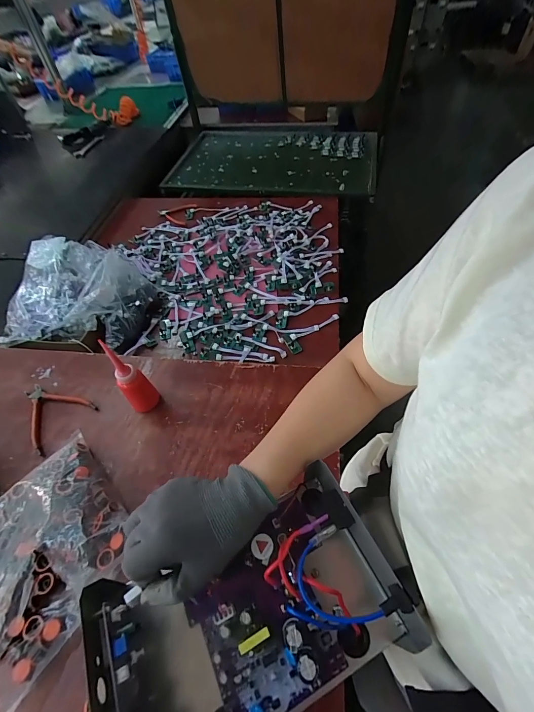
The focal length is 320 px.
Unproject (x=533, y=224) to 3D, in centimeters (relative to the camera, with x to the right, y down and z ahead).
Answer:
(13.7, -6.8, 16.4)

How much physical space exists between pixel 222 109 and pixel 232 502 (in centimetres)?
174.3

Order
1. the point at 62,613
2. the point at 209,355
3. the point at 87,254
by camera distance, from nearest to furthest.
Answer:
1. the point at 62,613
2. the point at 209,355
3. the point at 87,254

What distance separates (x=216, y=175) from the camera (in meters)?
1.286

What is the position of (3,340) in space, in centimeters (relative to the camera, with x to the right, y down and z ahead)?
(-60.8, -3.7, 73.5)

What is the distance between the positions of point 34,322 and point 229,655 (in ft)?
2.475

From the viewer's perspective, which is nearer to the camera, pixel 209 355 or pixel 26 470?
pixel 26 470

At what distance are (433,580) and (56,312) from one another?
0.820 metres

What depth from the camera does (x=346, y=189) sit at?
1.183 m

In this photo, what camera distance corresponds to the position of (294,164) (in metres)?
1.315

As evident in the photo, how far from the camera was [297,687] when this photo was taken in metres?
0.251

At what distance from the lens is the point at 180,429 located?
21.13 inches

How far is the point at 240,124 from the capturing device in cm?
149.3

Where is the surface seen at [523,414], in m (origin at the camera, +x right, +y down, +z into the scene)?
(0.130, 0.030, 0.162)

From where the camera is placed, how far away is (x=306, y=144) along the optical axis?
4.548ft

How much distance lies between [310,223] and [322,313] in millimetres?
392

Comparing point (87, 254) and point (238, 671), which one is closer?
point (238, 671)

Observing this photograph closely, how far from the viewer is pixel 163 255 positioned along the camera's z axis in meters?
0.959

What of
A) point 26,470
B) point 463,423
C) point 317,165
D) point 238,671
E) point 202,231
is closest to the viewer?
point 463,423

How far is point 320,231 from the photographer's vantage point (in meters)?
0.985

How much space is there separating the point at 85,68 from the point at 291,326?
2450 millimetres

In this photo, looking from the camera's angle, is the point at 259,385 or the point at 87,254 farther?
the point at 87,254

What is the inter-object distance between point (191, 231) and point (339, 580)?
3.252 ft
